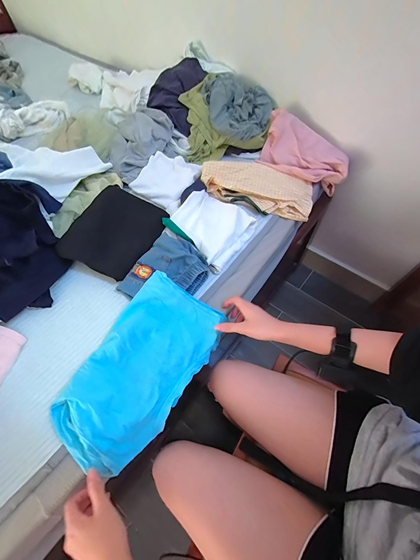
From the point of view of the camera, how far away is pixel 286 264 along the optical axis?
1.155 meters

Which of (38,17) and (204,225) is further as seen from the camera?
(38,17)

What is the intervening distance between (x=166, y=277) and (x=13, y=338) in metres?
0.323

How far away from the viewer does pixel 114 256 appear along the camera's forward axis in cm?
56.4

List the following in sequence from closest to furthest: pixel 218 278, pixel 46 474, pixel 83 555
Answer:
pixel 83 555 < pixel 46 474 < pixel 218 278

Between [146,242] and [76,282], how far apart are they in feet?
0.589

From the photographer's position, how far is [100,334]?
0.518 meters

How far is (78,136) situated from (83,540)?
0.893 metres

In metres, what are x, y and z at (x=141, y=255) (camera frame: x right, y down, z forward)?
(-0.158, -0.057, 0.596)

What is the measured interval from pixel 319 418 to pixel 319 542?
0.564 feet

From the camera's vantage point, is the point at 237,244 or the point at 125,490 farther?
the point at 125,490

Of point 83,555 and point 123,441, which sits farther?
point 123,441

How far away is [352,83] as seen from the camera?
0.564 meters

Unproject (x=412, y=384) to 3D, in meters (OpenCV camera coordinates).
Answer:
(0.254, 0.131, 0.321)

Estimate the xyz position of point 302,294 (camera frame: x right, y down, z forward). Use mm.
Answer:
(422, 65, 1169)

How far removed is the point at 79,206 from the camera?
0.664m

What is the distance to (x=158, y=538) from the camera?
0.746 m

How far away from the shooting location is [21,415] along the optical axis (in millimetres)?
445

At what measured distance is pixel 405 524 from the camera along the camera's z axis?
12.57 inches

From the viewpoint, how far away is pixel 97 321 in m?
0.533

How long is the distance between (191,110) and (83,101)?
20.42 inches

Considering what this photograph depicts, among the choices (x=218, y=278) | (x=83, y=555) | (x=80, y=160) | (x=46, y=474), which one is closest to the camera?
(x=83, y=555)

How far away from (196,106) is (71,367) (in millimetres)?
796
